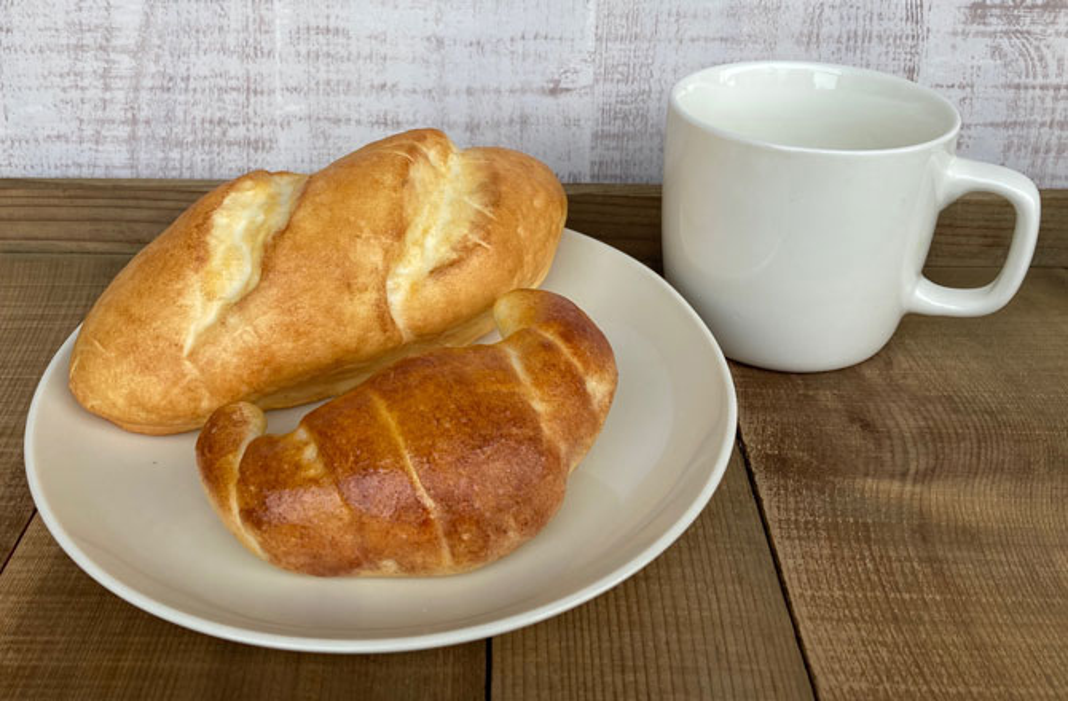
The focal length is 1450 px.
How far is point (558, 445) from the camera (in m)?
0.373
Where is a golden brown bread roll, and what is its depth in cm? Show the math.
Position in the image: (314, 282)
Endpoints: (70, 378), (558, 187)
Span in pixels = sqrt((558 - 70)^2 + (378 - 187)^2) = 524 px
Physical span: about 14.9 cm
Distance from the camera = focal length * physical span / span in pixels = 1450 * 14.9 / 524 = 41.2 cm
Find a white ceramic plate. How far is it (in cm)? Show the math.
Position in the image: (528, 585)
Endpoints: (74, 556), (734, 432)
Span in pixels = sqrt((734 - 74)^2 + (556 - 432)^2) = 672 px
Physical span: about 17.3 cm
Distance from the camera = focal length * physical span / span in pixels = 1450 * 17.3 / 672 = 37.3 cm
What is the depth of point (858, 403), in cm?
44.2
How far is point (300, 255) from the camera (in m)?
0.405
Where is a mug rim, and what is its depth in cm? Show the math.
Position in the image: (818, 67)
Endpoints: (671, 96), (958, 118)
Span in pixels = sqrt((958 - 671)^2 + (118 - 96)^2) = 288 px
Physical span: about 8.5 cm
Distance from the camera = focal length * physical span / span in pixels = 1450 * 8.5 / 288 = 42.8 cm
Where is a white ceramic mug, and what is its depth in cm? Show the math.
Position in the image: (820, 211)
Endpoints: (663, 182), (1033, 249)
Span in pixels = sqrt((1033 - 663)^2 + (249 - 182)^2) = 376 px
Physical span: about 11.4 cm
Distance from the camera = focal length * physical span / span in pixels = 1450 * 11.4 / 376 = 44.0 cm
